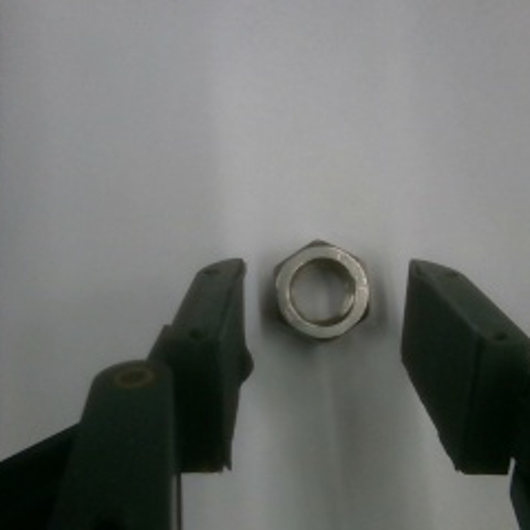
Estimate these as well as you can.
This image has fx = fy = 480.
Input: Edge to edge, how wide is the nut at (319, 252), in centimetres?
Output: About 2.1 cm
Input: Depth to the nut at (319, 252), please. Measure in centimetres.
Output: About 10.8 cm
